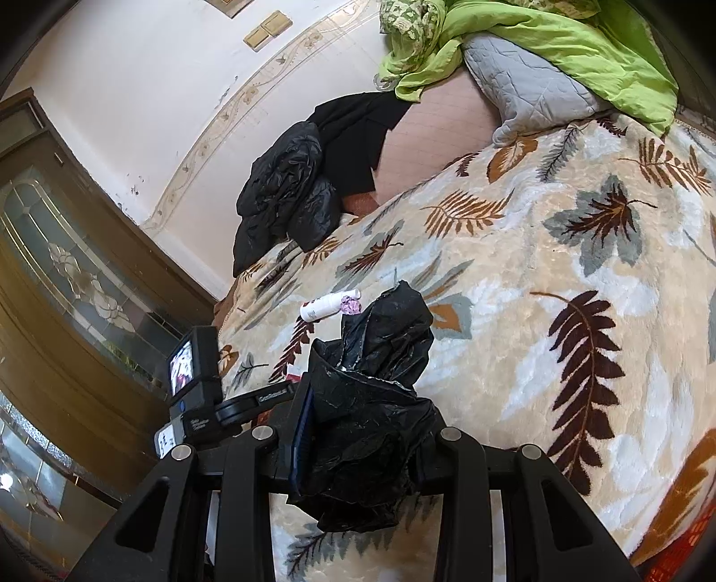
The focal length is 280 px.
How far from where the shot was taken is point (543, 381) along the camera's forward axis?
0.15 m

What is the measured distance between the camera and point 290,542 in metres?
0.18

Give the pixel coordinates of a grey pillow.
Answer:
(528, 90)

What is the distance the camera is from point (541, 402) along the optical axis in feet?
0.48

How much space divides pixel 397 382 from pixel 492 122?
0.68 metres

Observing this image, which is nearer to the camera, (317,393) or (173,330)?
(317,393)

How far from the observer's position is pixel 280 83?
68.4 cm

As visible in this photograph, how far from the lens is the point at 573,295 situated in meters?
0.17

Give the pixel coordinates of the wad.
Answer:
[350,305]

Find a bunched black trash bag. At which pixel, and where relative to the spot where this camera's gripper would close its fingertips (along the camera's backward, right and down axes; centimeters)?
[376, 403], offset (4.1, 0.7, -0.5)

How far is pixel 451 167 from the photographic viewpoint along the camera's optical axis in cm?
51.9

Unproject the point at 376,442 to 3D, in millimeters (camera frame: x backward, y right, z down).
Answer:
(-79, 7, 42)

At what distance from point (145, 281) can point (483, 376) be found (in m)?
1.31

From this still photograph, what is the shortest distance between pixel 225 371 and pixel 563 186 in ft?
2.20

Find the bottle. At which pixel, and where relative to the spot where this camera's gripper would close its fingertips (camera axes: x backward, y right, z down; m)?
(329,307), offset (-0.274, -0.036, -0.040)

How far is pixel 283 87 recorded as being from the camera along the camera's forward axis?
0.69 m

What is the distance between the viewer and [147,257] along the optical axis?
1010 millimetres

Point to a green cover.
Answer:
(537,40)

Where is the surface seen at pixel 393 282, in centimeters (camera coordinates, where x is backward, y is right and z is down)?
(-36.2, 5.4, -3.6)

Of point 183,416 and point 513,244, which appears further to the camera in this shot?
point 513,244

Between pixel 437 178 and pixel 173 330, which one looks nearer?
pixel 437 178

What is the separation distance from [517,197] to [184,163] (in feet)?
3.92
